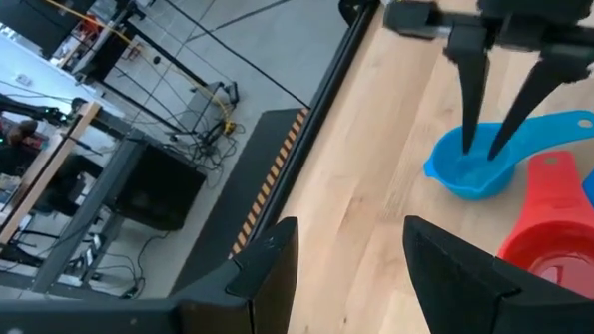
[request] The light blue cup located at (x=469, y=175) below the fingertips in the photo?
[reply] no
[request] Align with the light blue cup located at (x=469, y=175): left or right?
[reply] right
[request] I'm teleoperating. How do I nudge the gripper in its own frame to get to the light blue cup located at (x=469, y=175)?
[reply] 14.2 cm to the right, then 5.6 cm down, then 21.8 cm forward
